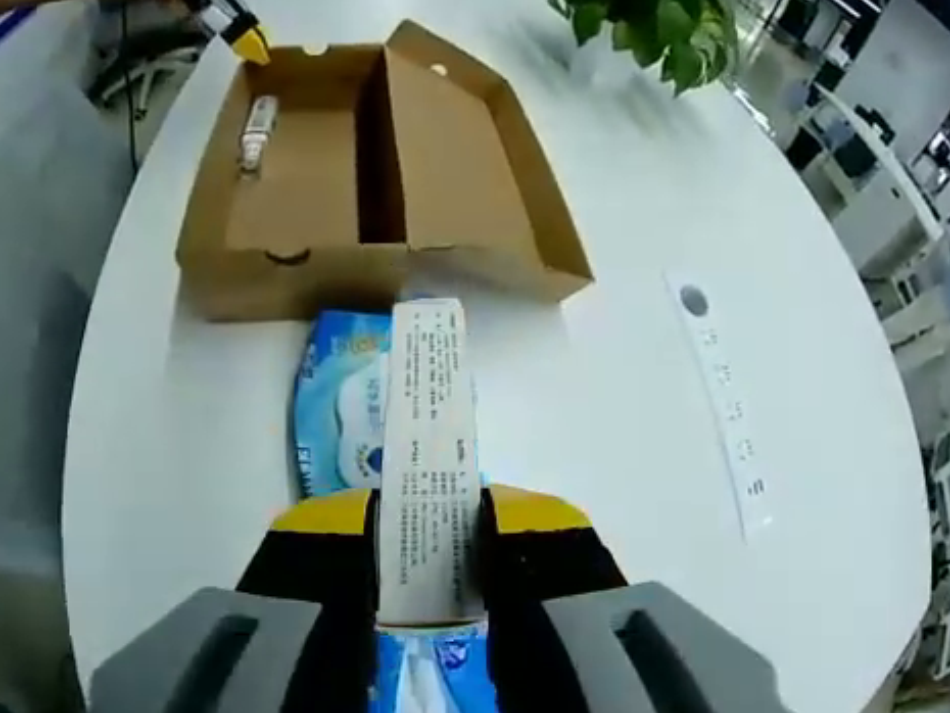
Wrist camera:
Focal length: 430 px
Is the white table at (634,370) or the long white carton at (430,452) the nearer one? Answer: long white carton
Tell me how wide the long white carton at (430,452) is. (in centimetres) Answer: 2.6
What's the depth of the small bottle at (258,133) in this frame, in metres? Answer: 0.393
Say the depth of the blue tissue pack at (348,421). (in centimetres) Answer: 25.1
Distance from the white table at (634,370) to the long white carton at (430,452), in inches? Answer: 11.6
